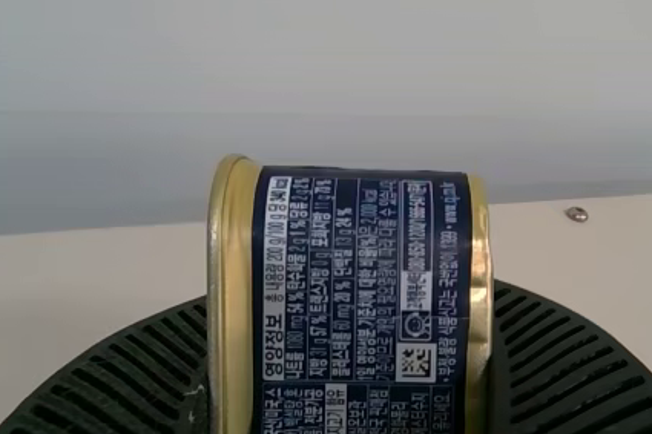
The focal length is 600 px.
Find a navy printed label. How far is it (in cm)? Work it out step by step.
Position in the image: (361, 250)
Endpoints: (255, 401), (462, 401)
Size in pixels = 462 - 255 = 207 px
True size ≈ 3.5 cm
Distance from the camera = focal length * true size / size in pixels = 600 * 3.5 / 207 = 10.1 cm
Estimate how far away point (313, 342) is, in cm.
9.9
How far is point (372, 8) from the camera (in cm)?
30.7
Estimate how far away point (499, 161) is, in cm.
40.9
